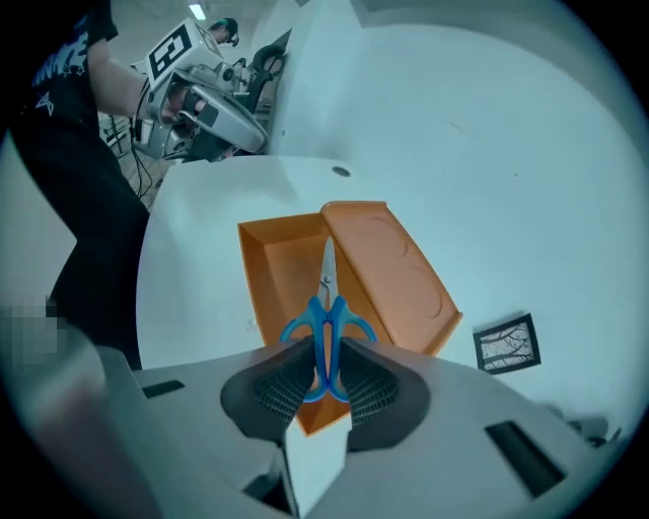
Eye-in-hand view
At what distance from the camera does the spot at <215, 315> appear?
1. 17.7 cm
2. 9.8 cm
1
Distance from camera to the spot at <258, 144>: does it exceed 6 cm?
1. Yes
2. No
1
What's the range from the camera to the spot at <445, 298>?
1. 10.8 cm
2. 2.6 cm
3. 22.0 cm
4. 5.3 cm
3
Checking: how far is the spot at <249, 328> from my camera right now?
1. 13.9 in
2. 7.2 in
2
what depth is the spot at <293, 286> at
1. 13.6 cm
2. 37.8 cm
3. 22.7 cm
3
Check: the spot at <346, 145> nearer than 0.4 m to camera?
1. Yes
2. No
2
